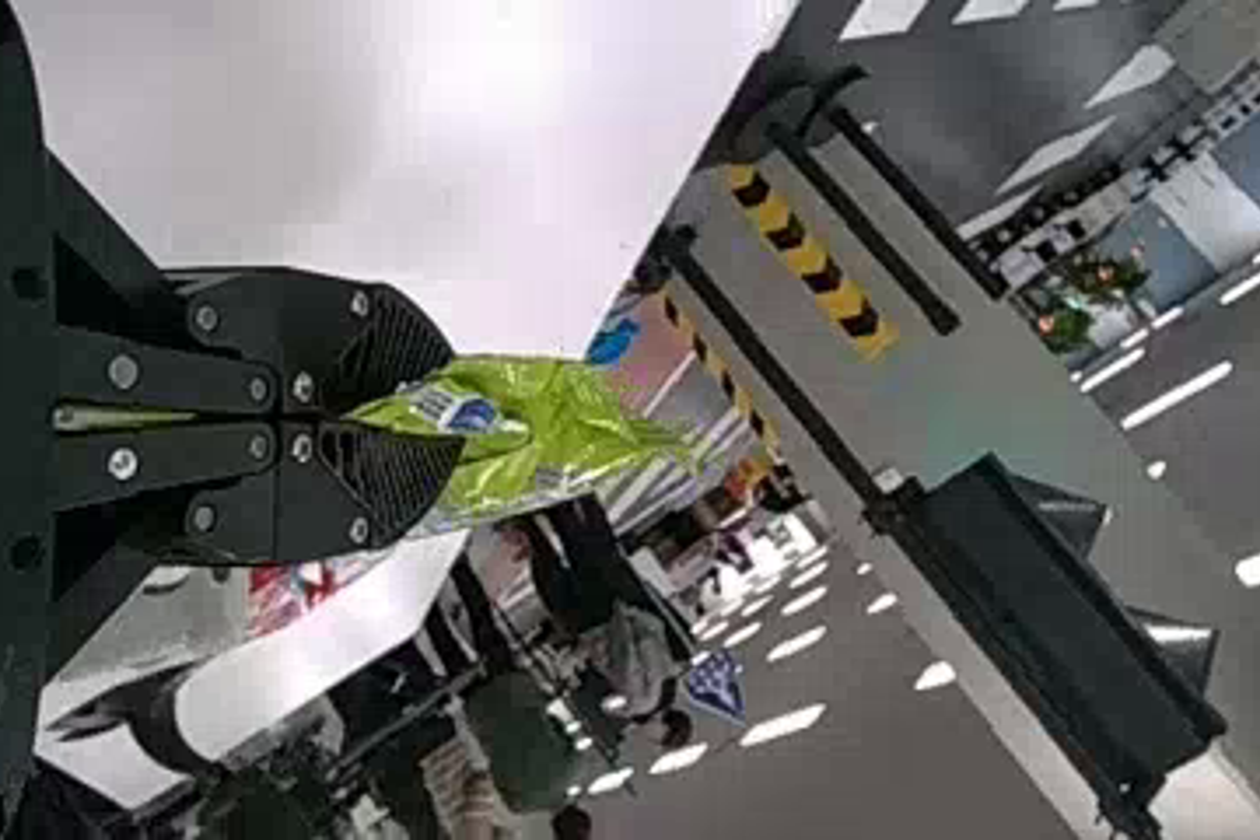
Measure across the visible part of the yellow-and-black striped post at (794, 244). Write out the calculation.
Actual size ≈ 79.3 cm
Opposite edges: (729, 169), (885, 349)
Size in the image = sqrt((885 - 729)^2 + (349 - 169)^2) = 238 px
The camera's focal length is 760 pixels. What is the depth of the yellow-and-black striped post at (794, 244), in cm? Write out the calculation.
Depth = focal length * actual size / size in the image = 760 * 79.3 / 238 = 253.2 cm
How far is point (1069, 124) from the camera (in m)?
6.004
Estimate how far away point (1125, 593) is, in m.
2.367
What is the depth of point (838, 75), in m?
2.491
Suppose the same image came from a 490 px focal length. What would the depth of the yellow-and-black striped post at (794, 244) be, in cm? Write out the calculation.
Depth = focal length * actual size / size in the image = 490 * 79.3 / 238 = 163.3 cm
